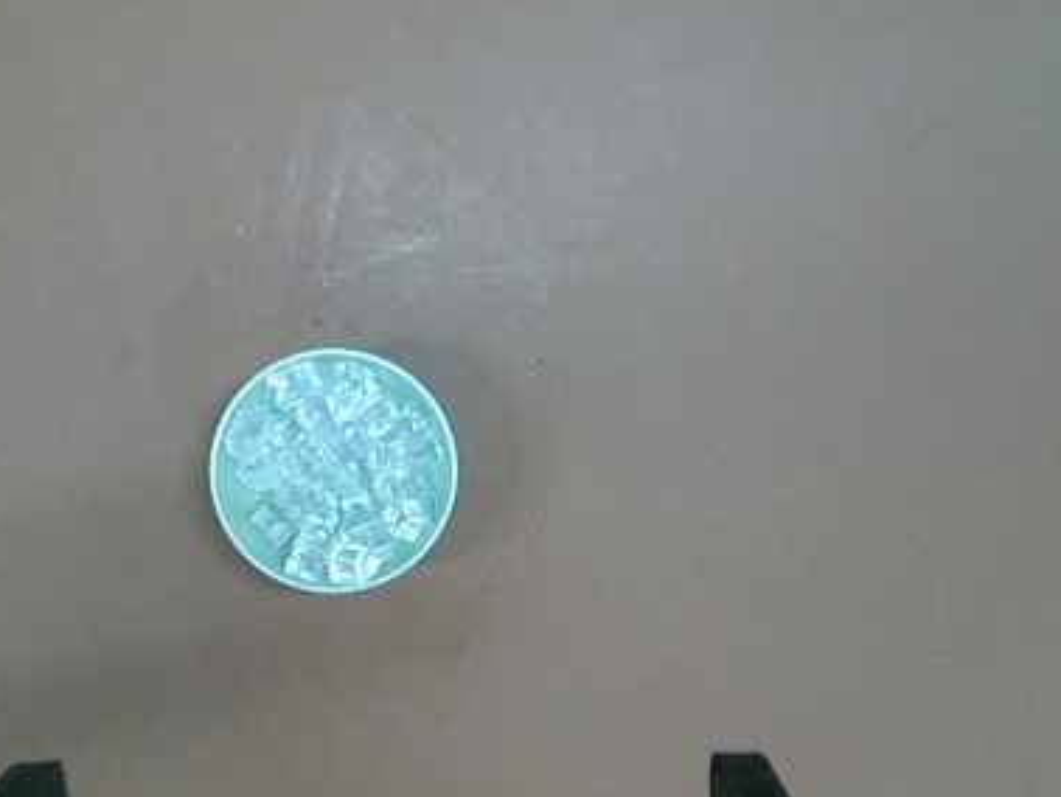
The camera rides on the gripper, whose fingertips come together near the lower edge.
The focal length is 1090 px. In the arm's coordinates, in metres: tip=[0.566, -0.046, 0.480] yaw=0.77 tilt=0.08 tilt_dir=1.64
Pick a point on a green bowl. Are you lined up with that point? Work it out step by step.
Green bowl: pixel (385, 458)
Where the gripper would land: (396, 445)
Offset right in the image ≈ -0.006 m
Offset up in the image ≈ -0.006 m
Image right, in the arm's axes = (cos(yaw), sin(yaw)) = (cos(0.77), sin(0.77)) = (0.718, 0.696)
Image up, in the arm's axes = (-sin(yaw), cos(yaw)) = (-0.696, 0.718)
Move = offset right × image right + offset up × image up = -0.006 × (0.718, 0.696) + (-0.006) × (-0.696, 0.718) = (0.000, -0.008) m
New position = tip + move = (0.566, -0.046) + (0.000, -0.008) = (0.566, -0.054) m
Distance to move = √(0.000² + (-0.008)²) = 0.008 m
Lined up (within 0.02 m)? 0.008 < 0.02, so yes
